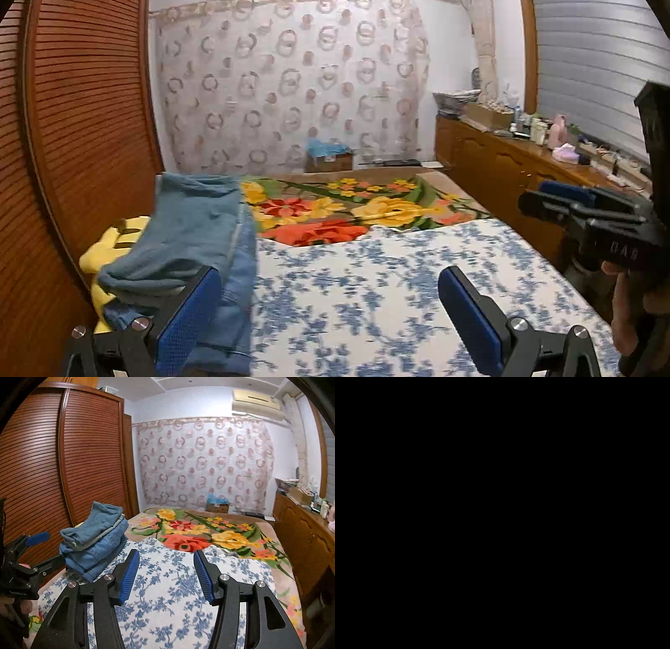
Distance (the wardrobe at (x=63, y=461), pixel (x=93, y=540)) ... 0.73 m
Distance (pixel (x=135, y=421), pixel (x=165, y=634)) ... 2.79 m
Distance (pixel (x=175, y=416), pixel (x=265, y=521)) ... 2.07 m
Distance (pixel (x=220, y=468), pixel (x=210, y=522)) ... 1.05 m
